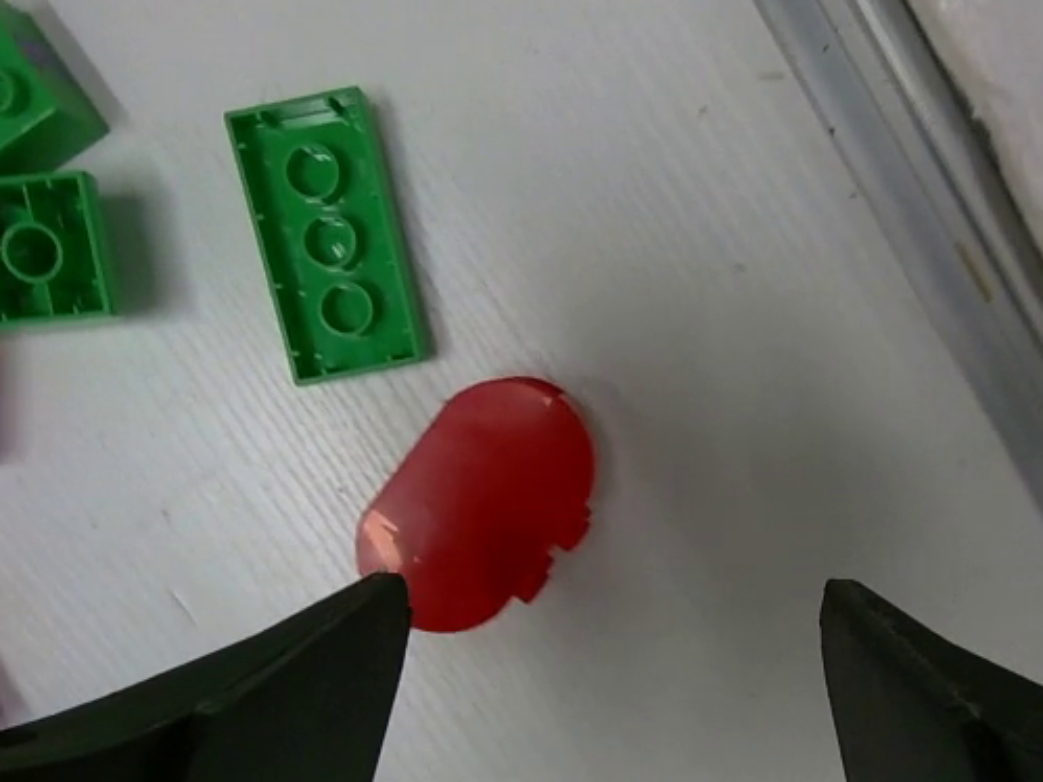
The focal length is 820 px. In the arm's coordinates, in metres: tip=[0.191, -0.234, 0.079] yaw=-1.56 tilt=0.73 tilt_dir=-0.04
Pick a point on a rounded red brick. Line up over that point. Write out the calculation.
Rounded red brick: at (479, 504)
Going straight down, the gripper lands at: (611, 526)
Error right in the image ≈ -0.030 m
Error up in the image ≈ 0.011 m
Image right, in the arm's axes = (cos(yaw), sin(yaw)) = (cos(-1.56), sin(-1.56)) = (0.011, -1.000)
Image up, in the arm's axes = (-sin(yaw), cos(yaw)) = (1.000, 0.011)
Move = error right × image right + error up × image up = -0.030 × (0.011, -1.000) + 0.011 × (1.000, 0.011) = (0.011, 0.030) m
Target = tip + move = (0.191, -0.234) + (0.011, 0.030) = (0.202, -0.204) m
Length of the move = √(0.011² + 0.030²) = 0.032 m
Lined up to begin with (within 0.02 m)? 0.032 ≥ 0.02, so no
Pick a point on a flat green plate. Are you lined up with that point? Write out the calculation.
Flat green plate: at (325, 233)
Going straight down, the gripper lands at: (611, 526)
Error right in the image ≈ -0.069 m
Error up in the image ≈ 0.075 m
Image right, in the arm's axes = (cos(yaw), sin(yaw)) = (cos(-1.56), sin(-1.56)) = (0.011, -1.000)
Image up, in the arm's axes = (-sin(yaw), cos(yaw)) = (1.000, 0.011)
Move = error right × image right + error up × image up = -0.069 × (0.011, -1.000) + 0.075 × (1.000, 0.011) = (0.074, 0.070) m
Target = tip + move = (0.191, -0.234) + (0.074, 0.070) = (0.265, -0.164) m
Length of the move = √(0.074² + 0.070²) = 0.102 m
Lined up (within 0.02 m)? 0.102 ≥ 0.02, so no
